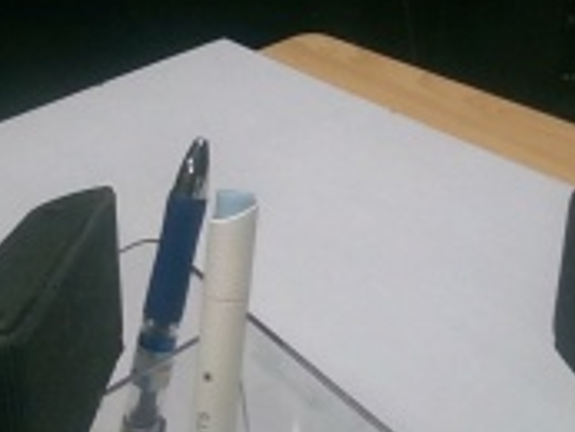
In this image, the depth of pixel (131, 184) is roughly 44.8 centimetres.
From the lens, pixel (513, 81) is about 158.9 centimetres away.
The distance between the lens and pixel (423, 350) is 32.1 centimetres.
Out of pixel (450, 71) and pixel (413, 284), the one further from the camera is pixel (450, 71).
Between pixel (327, 300) and pixel (540, 18), the lens is nearest to pixel (327, 300).
Pixel (413, 284) and pixel (131, 184) sit about 19.0 centimetres from each other.
